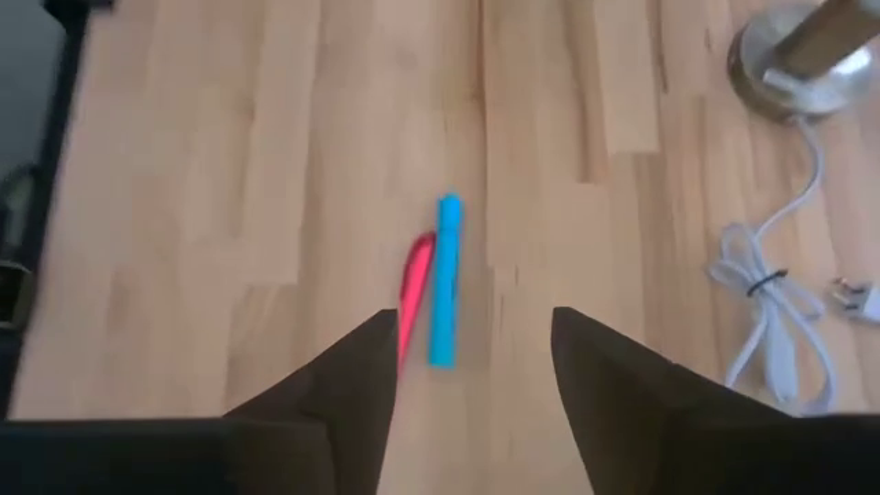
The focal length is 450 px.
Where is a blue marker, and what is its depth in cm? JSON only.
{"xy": [442, 344], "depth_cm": 30.1}
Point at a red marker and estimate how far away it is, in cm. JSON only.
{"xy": [417, 270], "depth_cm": 32.1}
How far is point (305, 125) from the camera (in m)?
0.354
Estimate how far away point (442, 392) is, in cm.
31.0
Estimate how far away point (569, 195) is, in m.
0.338
